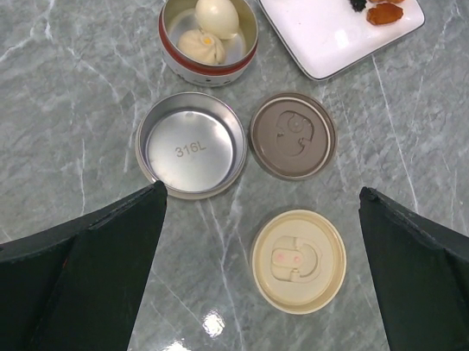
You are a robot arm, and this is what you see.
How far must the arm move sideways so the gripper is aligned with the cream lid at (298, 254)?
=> right 1.3 in
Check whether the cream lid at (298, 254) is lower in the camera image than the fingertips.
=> yes
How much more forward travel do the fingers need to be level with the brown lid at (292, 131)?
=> 8.7 in
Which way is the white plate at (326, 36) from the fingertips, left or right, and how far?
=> right 3.0 in
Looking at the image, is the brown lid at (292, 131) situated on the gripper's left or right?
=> right
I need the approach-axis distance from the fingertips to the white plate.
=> 14.2 in
